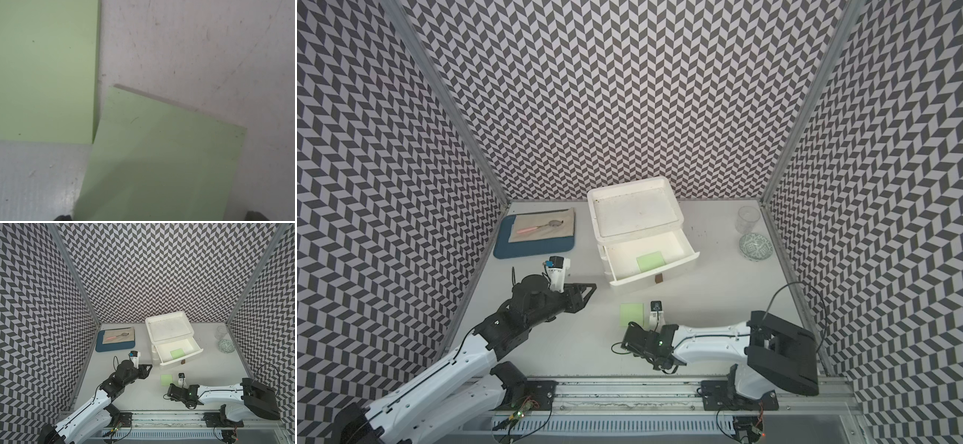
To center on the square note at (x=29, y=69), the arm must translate left.
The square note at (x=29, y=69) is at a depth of 10.1 cm.
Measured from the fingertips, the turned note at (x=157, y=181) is 1.9 cm away.
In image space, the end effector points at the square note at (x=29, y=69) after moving up.
